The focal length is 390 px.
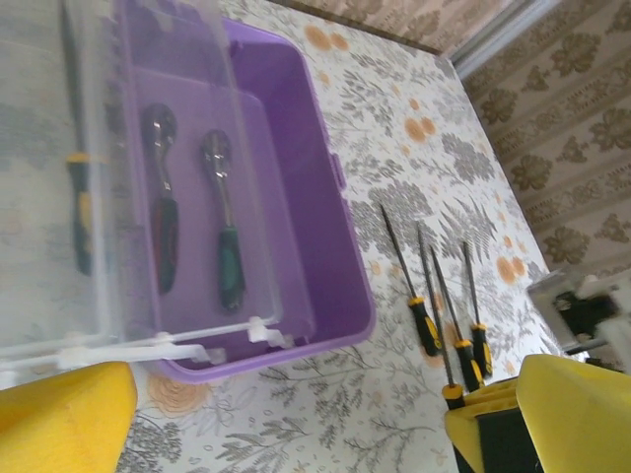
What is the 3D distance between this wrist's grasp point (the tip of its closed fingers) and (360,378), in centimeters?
26.1

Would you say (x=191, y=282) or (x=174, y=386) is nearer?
(x=174, y=386)

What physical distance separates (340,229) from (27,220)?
0.210 meters

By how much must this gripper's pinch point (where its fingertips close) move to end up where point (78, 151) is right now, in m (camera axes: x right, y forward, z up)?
(-0.123, 0.098, 0.078)

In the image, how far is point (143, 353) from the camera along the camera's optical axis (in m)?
0.153

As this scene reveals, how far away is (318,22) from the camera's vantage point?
0.513 metres

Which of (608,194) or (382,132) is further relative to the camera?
(608,194)

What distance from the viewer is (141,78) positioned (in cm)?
32.0

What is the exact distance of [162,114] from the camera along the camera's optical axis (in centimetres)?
30.8

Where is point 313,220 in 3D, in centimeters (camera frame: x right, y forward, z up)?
(-0.5, 32.9, 1.4)

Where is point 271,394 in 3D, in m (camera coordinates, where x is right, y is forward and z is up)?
(-0.035, 0.286, -0.118)

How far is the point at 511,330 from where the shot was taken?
1.632 ft

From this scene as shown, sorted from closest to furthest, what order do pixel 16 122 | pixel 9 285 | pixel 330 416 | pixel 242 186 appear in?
pixel 9 285 → pixel 16 122 → pixel 330 416 → pixel 242 186

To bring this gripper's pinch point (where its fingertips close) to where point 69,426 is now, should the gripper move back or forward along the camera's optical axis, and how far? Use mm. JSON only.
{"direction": "back", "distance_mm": 22}

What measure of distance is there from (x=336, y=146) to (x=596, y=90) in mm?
462

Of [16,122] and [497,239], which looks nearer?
[16,122]

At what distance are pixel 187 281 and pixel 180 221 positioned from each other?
4.8 cm

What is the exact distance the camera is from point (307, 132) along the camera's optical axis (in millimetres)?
334

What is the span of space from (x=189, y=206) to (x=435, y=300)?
0.931ft

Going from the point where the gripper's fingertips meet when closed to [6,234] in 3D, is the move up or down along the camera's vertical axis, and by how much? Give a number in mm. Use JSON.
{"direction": "up", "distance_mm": 36}

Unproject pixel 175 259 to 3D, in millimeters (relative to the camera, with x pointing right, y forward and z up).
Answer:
(-103, 277, -16)

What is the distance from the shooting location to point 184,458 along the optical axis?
23.9cm

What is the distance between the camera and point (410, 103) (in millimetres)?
570

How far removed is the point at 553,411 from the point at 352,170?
0.373m

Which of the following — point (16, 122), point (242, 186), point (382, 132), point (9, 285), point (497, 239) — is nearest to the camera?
point (9, 285)

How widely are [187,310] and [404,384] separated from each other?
0.703ft

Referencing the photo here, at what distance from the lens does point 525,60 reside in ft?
2.200
